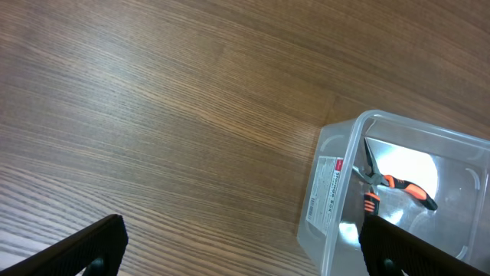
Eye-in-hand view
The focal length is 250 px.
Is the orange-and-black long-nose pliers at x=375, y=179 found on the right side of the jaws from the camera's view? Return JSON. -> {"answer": true}
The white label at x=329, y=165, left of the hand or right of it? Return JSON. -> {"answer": "right"}
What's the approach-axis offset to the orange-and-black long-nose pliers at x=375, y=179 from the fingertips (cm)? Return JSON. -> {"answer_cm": 20.6}
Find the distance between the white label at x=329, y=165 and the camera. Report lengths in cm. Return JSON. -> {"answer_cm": 27.6}
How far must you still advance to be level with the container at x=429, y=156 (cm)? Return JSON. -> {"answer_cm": 24.6}
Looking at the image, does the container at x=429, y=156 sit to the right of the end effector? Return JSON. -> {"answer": true}
